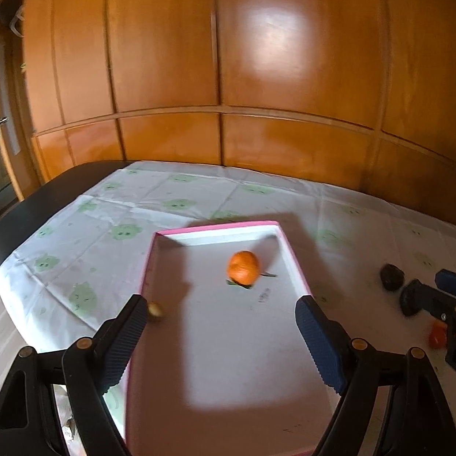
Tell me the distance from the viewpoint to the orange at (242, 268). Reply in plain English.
The distance from the camera to the orange at (242, 268) is 25.7 centimetres.
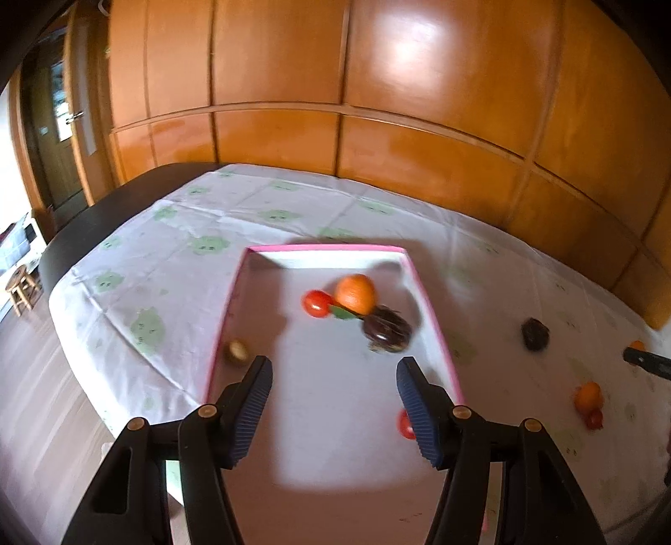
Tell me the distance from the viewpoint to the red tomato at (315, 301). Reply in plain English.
The distance from the camera to the red tomato at (315, 301) is 23.8 centimetres.
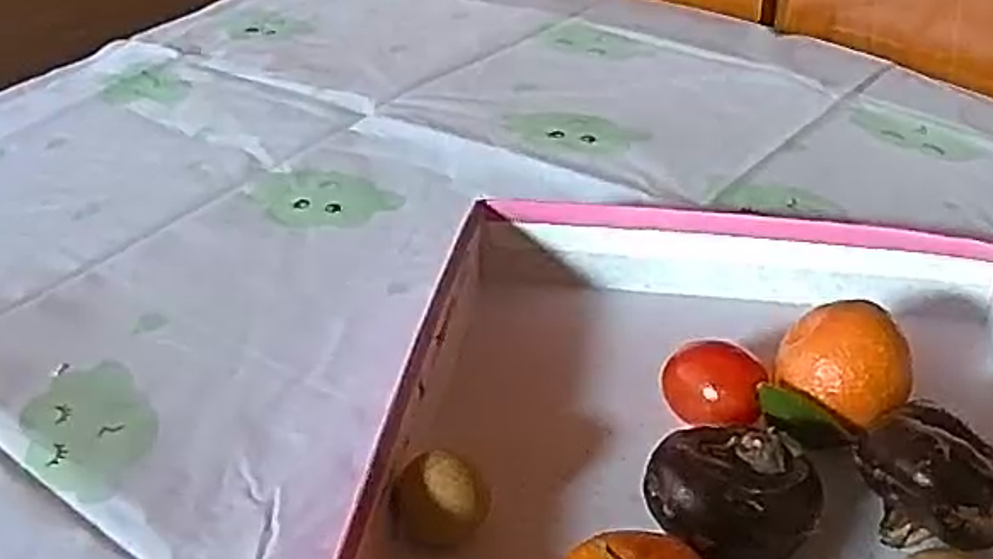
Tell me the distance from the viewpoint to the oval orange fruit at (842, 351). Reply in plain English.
The distance from the camera to the oval orange fruit at (842, 351) is 28.0 centimetres.
